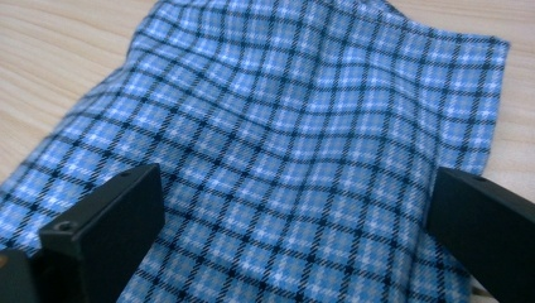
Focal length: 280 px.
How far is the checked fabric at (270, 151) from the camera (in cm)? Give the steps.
True span ≈ 15.4 cm
Opposite edges: (33, 151), (488, 151)
Span in pixels = 488 - 33 = 455 px
Depth = focal length · true span / span in pixels = 280 · 15.4 / 455 = 9.5 cm
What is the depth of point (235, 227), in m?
0.09
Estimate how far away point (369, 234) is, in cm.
7.9
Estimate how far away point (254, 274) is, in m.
0.08
